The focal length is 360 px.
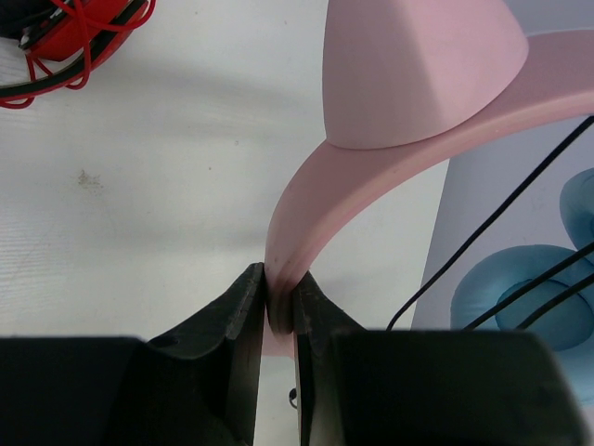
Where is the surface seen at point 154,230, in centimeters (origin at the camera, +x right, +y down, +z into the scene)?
(-12.7, 0.2, 33.0)

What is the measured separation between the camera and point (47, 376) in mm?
31

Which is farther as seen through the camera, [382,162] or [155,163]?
[155,163]

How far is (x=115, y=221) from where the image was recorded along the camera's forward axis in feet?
1.001

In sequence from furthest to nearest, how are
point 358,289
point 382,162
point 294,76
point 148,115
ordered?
point 358,289, point 294,76, point 148,115, point 382,162

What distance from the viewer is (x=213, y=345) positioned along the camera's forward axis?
0.068m

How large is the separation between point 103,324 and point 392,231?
1.489ft

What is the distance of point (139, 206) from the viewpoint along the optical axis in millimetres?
316

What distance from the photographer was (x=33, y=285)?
277 millimetres

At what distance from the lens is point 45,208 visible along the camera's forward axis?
26.8cm

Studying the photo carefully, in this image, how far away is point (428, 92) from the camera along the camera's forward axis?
0.086 meters

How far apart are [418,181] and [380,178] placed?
574 mm

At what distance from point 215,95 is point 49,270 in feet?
0.668

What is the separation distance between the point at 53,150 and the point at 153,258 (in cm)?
12.3

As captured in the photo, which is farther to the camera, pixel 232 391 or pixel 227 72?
pixel 227 72

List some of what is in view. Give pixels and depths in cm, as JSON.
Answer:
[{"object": "white bench", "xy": [168, 186], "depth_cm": 32.8}]

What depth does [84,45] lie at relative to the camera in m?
0.192

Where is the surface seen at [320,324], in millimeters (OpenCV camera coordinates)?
(6, 22, 83)
